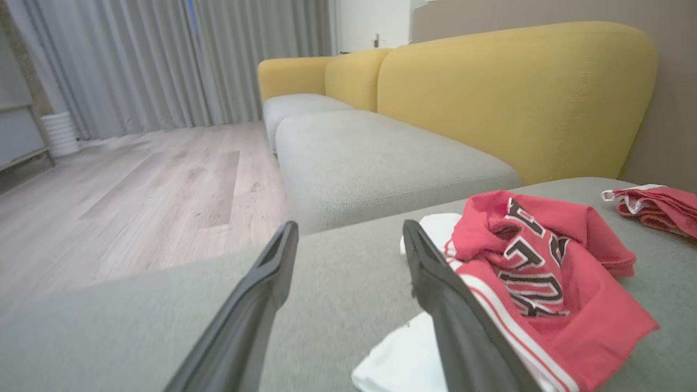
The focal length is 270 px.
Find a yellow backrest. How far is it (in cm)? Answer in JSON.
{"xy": [536, 93], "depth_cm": 66.2}
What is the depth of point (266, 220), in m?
1.150
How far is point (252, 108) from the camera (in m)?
3.268
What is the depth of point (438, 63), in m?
1.008
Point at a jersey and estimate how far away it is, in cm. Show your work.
Pixel: (533, 249)
Edge pixels: (490, 192), (621, 365)
Size in the image = sqrt((621 - 490)**2 + (365 - 192)**2) = 217 px
Real size ~ 18.3 cm
Depth = focal length * real size / size in the image = 270 * 18.3 / 217 = 22.8 cm
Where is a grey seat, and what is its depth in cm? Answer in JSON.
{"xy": [371, 167], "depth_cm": 64.7}
